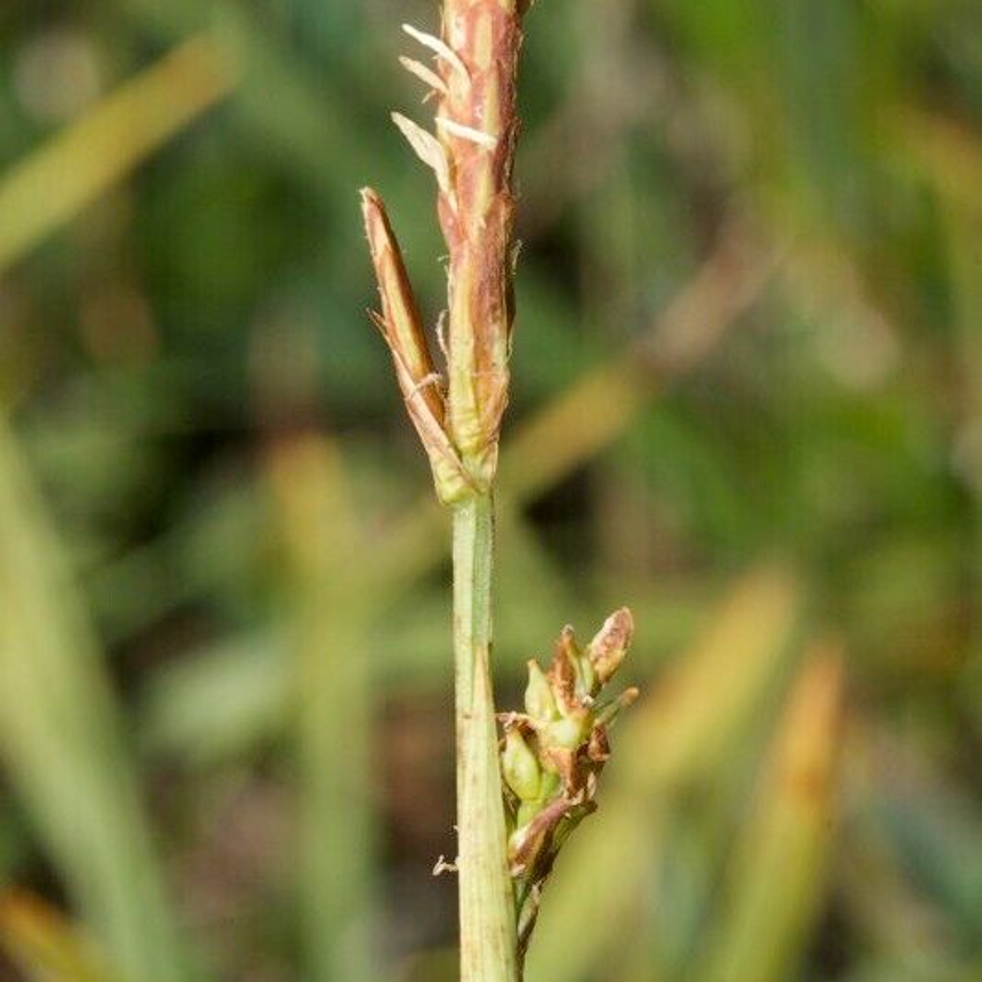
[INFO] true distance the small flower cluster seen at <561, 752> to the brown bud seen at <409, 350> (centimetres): 2.0
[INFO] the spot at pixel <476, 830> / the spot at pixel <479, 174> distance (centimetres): 2.9
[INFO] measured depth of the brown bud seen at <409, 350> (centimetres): 12.3
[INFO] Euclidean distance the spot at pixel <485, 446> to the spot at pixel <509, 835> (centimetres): 1.8
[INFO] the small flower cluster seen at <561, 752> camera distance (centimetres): 12.3
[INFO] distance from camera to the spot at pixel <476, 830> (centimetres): 12.1
